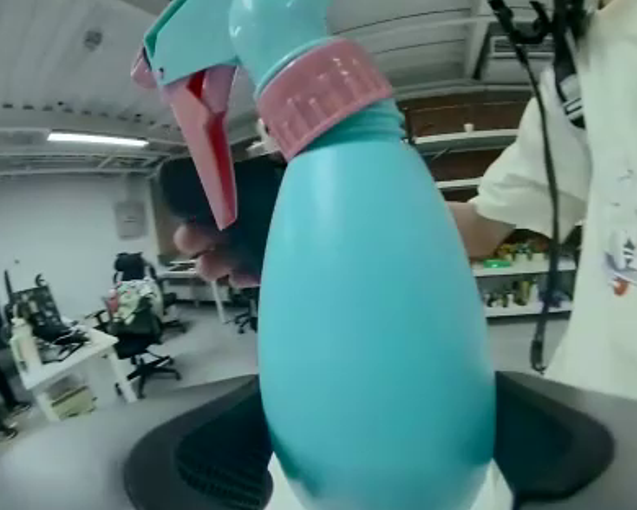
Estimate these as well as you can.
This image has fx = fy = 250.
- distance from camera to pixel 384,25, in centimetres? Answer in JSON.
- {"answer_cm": 176.6}
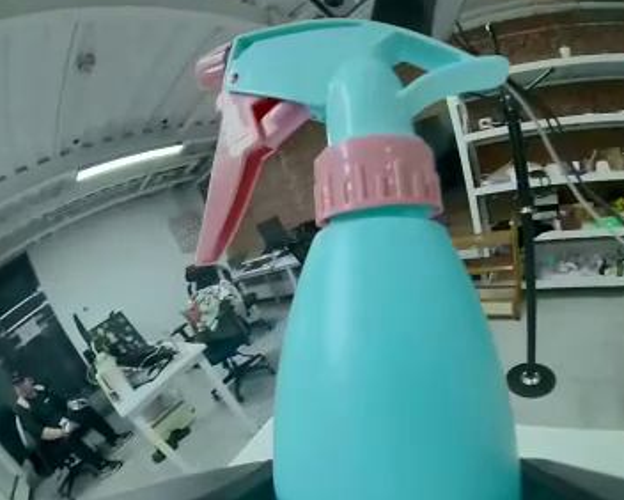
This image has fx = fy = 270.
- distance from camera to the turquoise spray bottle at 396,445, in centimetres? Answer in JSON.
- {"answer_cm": 4.0}
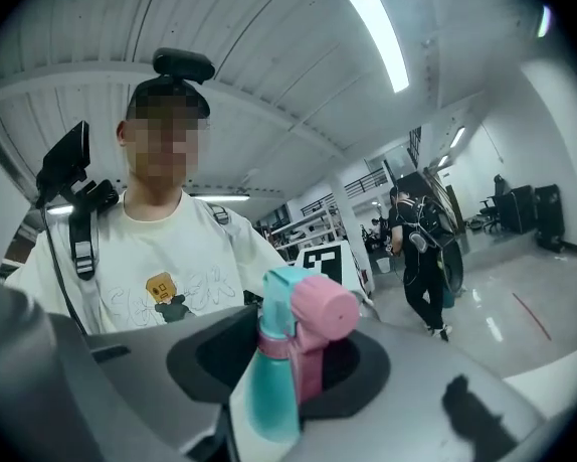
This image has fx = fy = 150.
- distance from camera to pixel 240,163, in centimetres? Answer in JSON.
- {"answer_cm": 242.4}
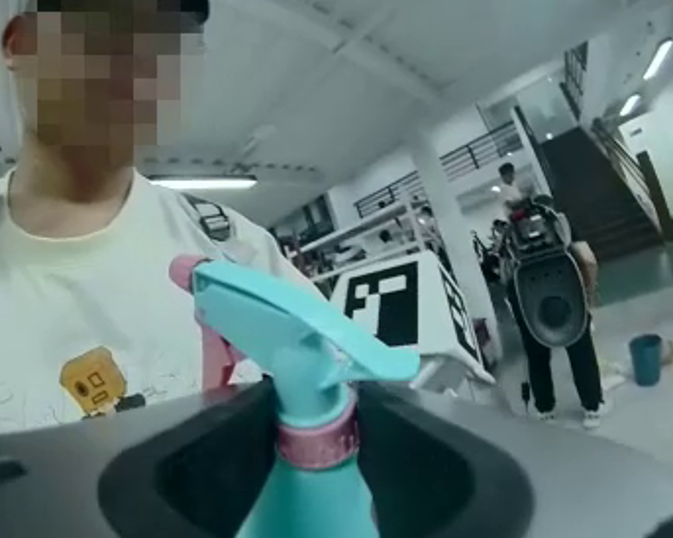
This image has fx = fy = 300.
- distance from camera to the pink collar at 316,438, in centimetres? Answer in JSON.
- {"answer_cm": 9.8}
